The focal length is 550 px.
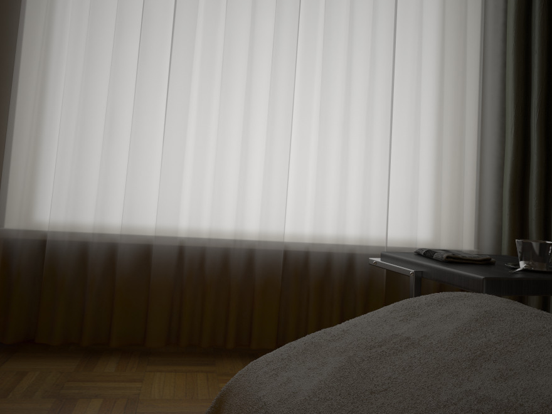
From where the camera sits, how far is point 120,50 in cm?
226

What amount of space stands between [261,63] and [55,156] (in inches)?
37.4

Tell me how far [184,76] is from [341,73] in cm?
69

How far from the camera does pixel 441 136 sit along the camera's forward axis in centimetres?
247

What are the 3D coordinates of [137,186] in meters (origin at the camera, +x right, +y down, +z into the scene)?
(-0.57, -0.09, 2.29)

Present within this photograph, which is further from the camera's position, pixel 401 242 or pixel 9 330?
pixel 401 242

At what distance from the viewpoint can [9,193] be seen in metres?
2.23

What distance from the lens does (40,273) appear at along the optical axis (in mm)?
2295

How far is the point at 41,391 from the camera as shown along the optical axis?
188cm

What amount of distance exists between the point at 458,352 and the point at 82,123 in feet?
6.02

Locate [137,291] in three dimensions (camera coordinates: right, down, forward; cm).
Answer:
(-57, 34, 234)

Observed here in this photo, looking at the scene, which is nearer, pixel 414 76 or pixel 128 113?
pixel 128 113

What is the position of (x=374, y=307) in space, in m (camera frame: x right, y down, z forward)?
(0.43, 0.43, 2.47)

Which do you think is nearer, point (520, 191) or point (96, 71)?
point (96, 71)

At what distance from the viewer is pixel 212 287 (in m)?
2.35

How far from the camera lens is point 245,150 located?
2.33 meters

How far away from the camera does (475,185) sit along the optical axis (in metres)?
2.55

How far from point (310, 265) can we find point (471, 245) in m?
0.76

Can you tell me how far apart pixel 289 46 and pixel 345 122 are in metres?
0.41

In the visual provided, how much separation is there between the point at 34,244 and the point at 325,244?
1.20m

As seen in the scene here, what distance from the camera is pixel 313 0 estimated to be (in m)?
2.38
